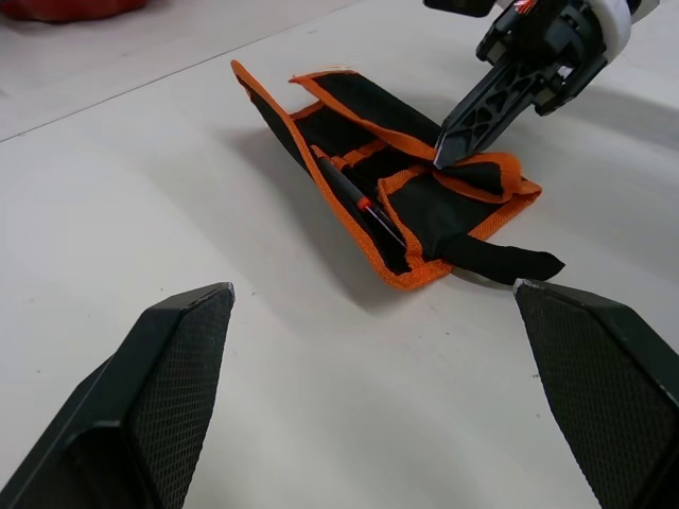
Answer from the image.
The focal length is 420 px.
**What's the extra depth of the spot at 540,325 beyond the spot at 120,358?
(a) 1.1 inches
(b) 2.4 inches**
a

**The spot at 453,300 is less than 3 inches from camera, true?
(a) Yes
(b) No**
b

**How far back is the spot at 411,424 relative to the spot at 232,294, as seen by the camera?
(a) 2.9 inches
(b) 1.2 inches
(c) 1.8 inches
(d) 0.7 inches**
c

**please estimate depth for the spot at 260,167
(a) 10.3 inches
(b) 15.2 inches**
a

